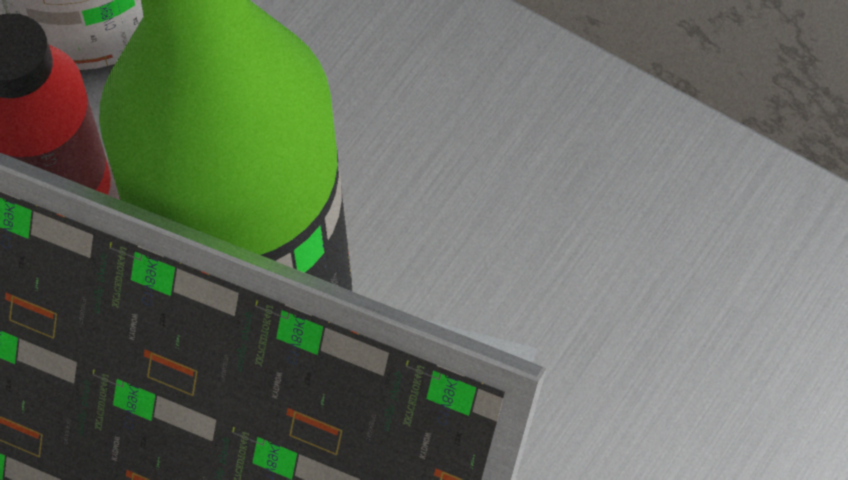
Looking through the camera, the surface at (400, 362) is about 67.1 centimetres away.
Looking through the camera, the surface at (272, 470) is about 71.2 centimetres away.
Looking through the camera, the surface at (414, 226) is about 89.8 centimetres away.
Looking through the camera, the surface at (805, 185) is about 90.3 centimetres away.
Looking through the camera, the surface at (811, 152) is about 128.0 centimetres away.
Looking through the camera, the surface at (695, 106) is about 92.3 centimetres away.
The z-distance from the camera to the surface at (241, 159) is 68.1 centimetres.
